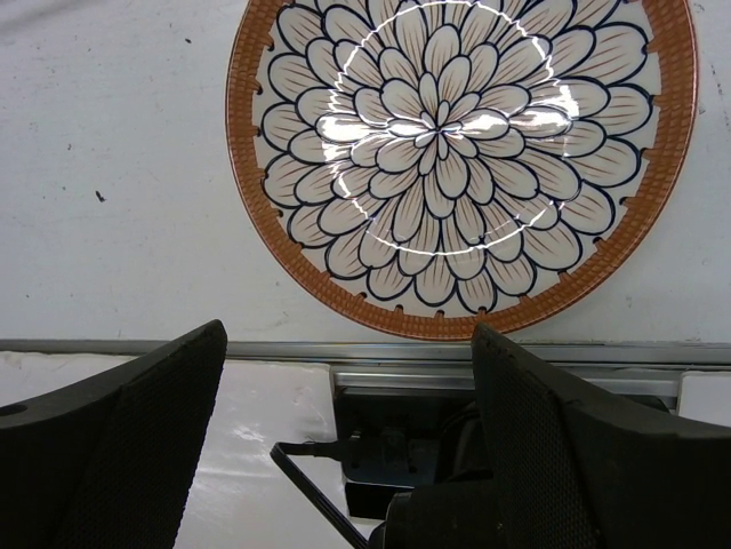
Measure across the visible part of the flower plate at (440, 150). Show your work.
True size: about 20.8 cm
Opposite edges: (234, 170), (679, 170)
Size in the image = 679 - 234 = 445 px
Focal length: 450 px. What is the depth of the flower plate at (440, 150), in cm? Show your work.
Distance = focal length * true size / size in the image = 450 * 20.8 / 445 = 21.0 cm
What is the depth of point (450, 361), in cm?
28.0
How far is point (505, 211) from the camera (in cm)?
23.3
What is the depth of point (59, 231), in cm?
32.3
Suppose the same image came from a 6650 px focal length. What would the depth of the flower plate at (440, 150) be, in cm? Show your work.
Distance = focal length * true size / size in the image = 6650 * 20.8 / 445 = 310.8 cm
